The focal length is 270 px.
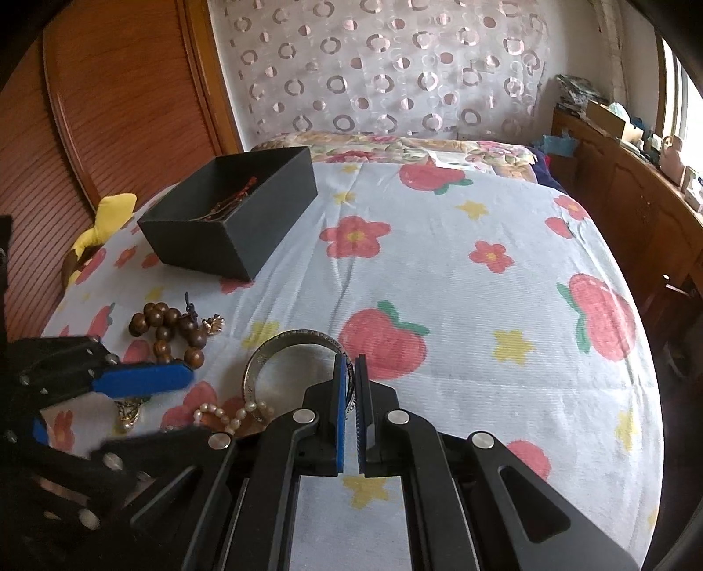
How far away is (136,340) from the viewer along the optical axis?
16.9cm

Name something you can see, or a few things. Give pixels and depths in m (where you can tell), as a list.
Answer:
- wooden cabinet [624,189]
- yellow soft toy [103,220]
- black open box [237,237]: 0.166 m
- small gold trinket [213,324]: 0.164 m
- pearl strand [232,423]
- cloth-covered table [462,286]: 0.167 m

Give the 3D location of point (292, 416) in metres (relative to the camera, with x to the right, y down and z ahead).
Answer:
(-0.018, 0.037, 0.077)

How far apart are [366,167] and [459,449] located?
309 millimetres

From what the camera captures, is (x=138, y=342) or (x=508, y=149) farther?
(x=508, y=149)

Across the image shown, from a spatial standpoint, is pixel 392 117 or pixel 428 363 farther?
pixel 392 117

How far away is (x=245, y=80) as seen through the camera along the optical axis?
1.48 metres

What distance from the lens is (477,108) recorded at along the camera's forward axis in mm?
1390

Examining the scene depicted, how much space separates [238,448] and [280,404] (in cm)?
6.5

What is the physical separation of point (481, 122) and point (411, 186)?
185.4 cm

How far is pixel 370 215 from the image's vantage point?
230 millimetres

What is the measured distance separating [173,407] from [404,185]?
0.919ft

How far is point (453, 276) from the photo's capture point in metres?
0.17

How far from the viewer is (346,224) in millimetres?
226

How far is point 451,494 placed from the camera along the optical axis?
0.05m

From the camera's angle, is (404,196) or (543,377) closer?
(543,377)

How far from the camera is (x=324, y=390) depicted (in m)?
0.09

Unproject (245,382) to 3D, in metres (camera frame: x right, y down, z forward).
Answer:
(-0.055, 0.046, 0.131)
